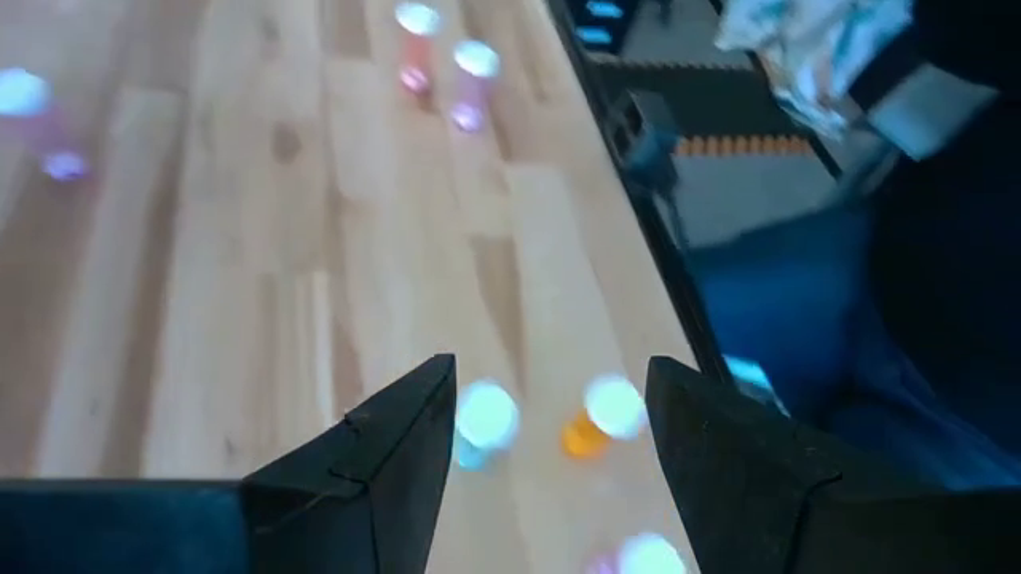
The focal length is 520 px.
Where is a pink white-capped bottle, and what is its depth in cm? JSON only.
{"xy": [476, 58], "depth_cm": 36.9}
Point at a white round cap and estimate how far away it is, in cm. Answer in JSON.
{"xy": [487, 413], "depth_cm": 23.4}
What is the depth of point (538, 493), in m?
0.298
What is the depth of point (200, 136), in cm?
36.2
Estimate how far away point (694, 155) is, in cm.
180.8
